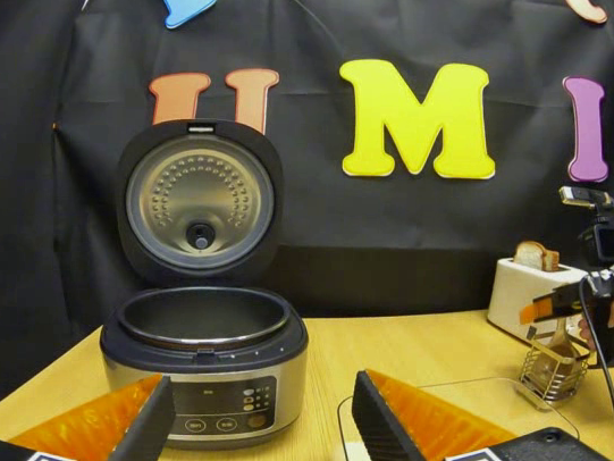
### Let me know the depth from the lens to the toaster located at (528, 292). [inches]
About 22.9 in.

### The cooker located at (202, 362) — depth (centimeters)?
Around 26.7 cm.

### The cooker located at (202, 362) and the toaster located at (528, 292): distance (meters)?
Around 0.595 m.

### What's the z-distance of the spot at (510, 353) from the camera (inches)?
21.0 in or so.

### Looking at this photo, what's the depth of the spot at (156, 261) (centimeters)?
It's roughly 43.9 cm from the lens.

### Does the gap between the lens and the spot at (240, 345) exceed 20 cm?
yes

